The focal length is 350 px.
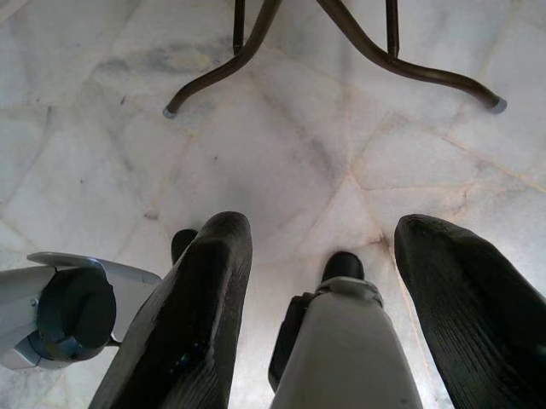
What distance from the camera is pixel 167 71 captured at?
2.477ft

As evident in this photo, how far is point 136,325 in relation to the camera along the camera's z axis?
65mm

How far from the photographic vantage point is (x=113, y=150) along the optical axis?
2.455ft

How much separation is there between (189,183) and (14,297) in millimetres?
439

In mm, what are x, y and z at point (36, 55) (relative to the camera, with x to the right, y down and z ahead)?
(-589, -360, 856)

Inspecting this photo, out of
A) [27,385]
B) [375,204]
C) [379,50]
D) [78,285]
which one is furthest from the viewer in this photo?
[27,385]

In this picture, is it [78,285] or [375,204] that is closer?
[78,285]

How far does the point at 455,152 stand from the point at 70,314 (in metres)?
0.624

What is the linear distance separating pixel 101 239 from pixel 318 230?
45.2cm

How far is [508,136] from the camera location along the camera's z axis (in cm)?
60.5

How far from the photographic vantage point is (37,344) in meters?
0.295

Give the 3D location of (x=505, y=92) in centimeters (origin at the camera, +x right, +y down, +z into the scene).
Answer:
(41.7, -19.5, 61.9)

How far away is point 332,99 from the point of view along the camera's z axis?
67.2 cm

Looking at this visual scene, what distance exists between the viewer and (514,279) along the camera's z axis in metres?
0.064

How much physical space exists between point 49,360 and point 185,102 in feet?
1.818

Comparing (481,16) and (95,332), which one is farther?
(481,16)

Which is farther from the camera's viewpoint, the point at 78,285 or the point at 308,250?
the point at 308,250

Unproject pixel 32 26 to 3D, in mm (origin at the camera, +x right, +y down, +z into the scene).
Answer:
(-612, -442, 877)

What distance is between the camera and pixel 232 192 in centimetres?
68.0

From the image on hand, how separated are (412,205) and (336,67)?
305mm

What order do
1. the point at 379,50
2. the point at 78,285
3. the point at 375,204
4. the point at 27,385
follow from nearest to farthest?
the point at 78,285, the point at 379,50, the point at 375,204, the point at 27,385

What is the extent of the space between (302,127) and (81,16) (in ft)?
2.102

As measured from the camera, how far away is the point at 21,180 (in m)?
0.786
